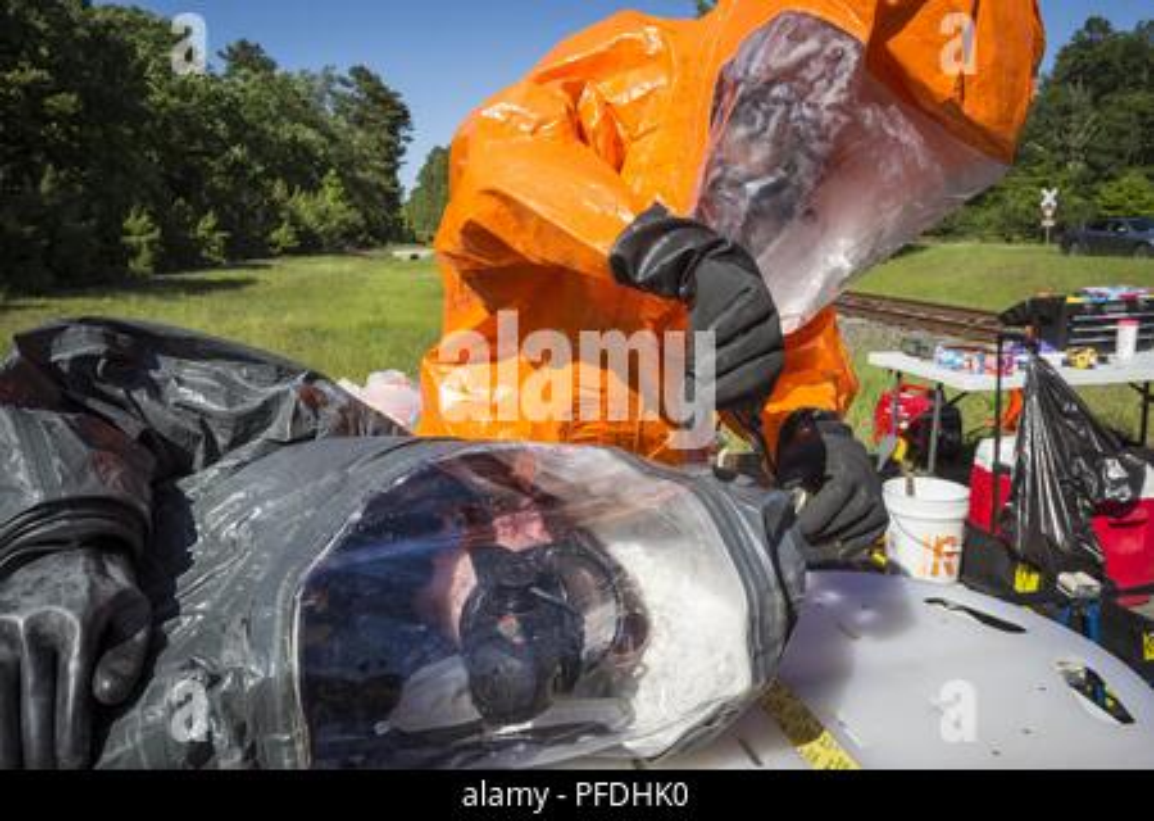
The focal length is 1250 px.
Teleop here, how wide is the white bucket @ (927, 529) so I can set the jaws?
Looks like 0.27 m.

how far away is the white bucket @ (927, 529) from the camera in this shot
About 4.22 m.

